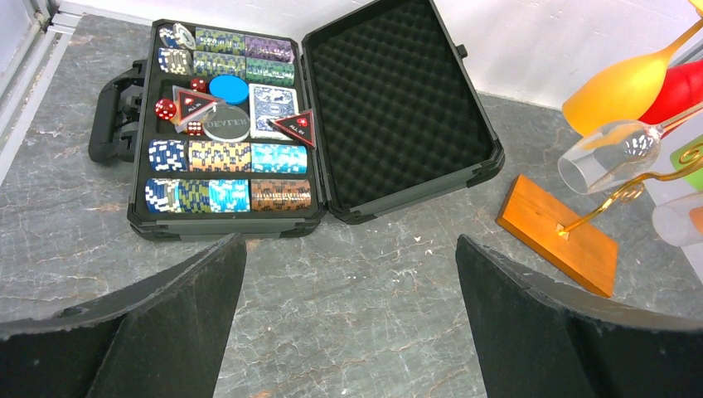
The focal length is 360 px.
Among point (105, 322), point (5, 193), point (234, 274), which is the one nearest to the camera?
point (105, 322)

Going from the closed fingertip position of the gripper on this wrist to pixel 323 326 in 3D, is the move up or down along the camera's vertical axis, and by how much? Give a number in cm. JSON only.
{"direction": "down", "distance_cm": 12.9}

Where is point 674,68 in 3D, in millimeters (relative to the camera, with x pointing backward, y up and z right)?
(-479, 178, 428)

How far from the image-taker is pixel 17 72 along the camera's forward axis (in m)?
0.479

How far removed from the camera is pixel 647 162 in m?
0.396

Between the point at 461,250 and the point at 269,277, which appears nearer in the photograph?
the point at 461,250

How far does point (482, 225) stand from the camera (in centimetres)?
57.4

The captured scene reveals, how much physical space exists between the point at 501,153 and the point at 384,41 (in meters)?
0.258

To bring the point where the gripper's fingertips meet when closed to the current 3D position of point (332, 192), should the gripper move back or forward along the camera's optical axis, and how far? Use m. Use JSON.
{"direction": "forward", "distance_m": 0.300}

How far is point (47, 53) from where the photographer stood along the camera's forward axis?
501 mm

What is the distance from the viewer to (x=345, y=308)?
1.430ft

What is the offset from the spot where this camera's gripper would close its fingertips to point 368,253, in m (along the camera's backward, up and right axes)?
(-0.335, -0.053, 0.017)

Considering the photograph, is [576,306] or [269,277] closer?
[576,306]

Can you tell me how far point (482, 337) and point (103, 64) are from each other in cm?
60.7

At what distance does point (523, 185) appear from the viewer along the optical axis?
0.625m

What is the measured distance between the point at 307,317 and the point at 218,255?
1.052 feet

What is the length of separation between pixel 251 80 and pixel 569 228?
1.806ft

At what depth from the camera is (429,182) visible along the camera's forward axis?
1.315ft

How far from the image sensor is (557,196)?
2.212ft

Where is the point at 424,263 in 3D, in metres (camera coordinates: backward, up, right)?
(-0.504, -0.089, 0.095)

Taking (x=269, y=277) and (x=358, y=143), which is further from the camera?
(x=358, y=143)

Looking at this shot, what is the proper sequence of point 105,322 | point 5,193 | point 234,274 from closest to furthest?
point 105,322, point 234,274, point 5,193

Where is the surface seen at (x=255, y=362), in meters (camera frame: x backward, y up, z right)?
(-0.376, -0.172, -0.107)

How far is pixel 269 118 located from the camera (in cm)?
47.0

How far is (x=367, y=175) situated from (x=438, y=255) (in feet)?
0.541

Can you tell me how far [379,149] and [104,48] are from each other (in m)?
0.432

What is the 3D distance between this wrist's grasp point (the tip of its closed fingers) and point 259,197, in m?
0.276
